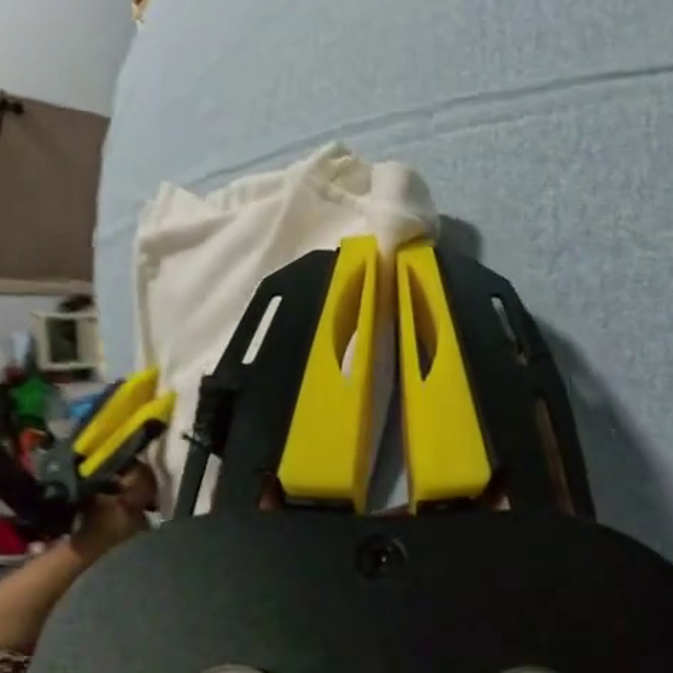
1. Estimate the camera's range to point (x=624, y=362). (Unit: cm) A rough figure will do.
12 cm
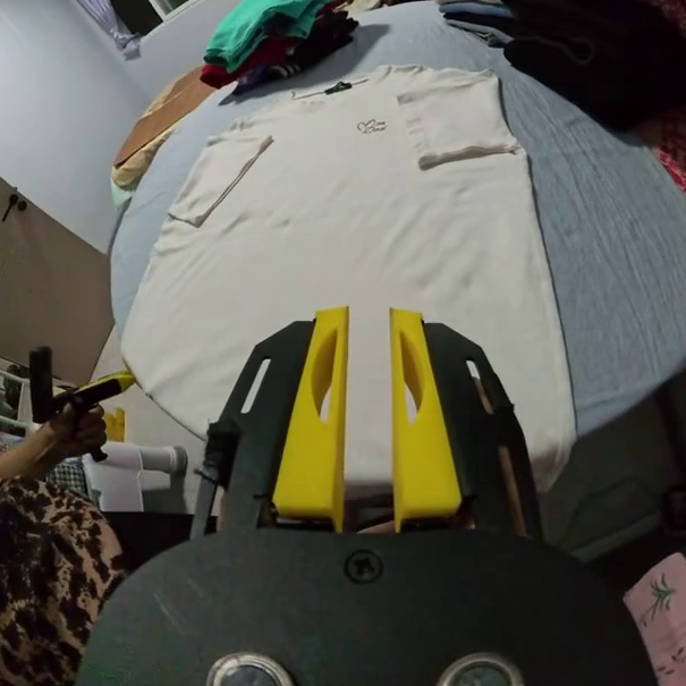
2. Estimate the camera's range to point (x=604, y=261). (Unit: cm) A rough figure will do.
26 cm
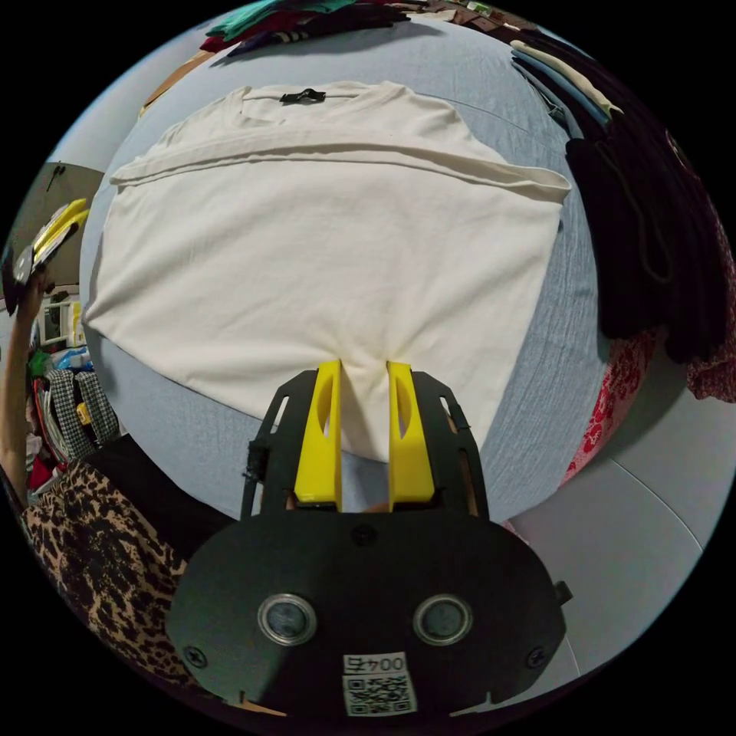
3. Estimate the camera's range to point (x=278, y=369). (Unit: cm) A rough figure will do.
20 cm
